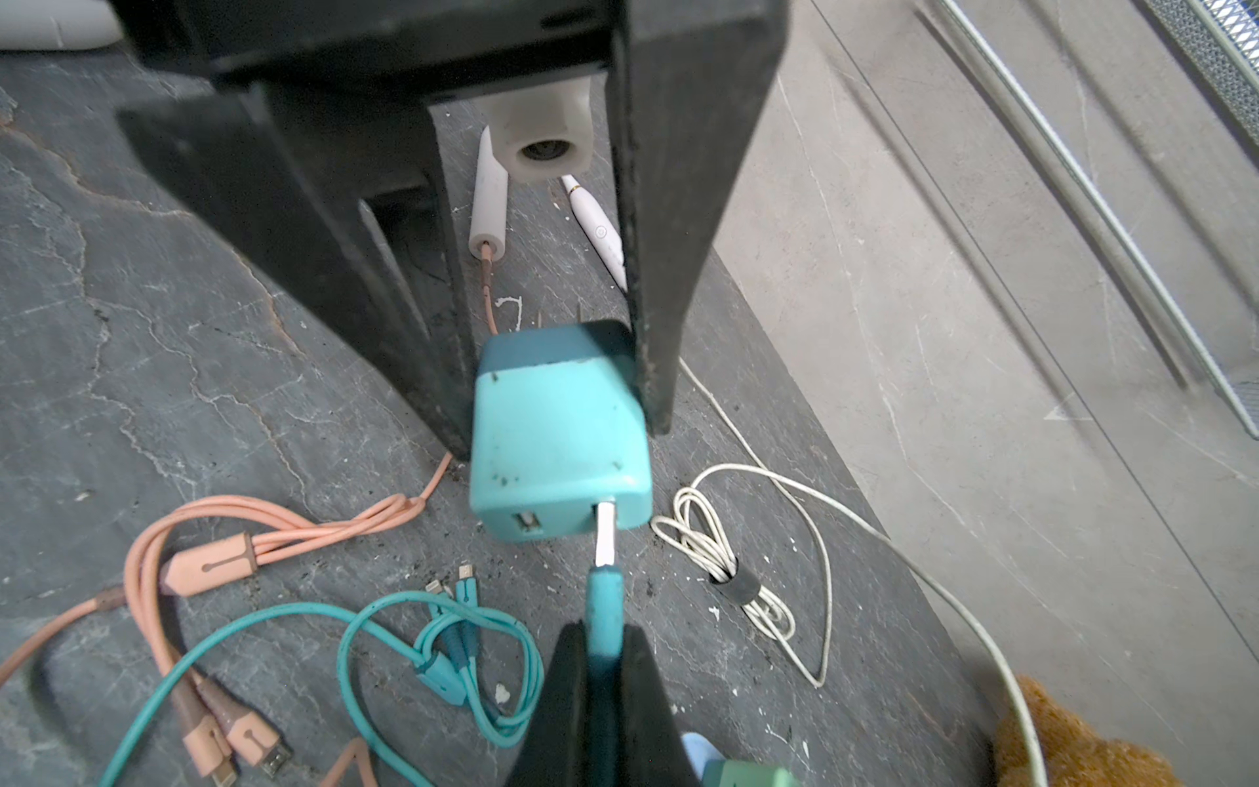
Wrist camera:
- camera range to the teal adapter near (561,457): 9.5 centimeters
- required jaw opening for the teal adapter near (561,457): 3.9 centimeters
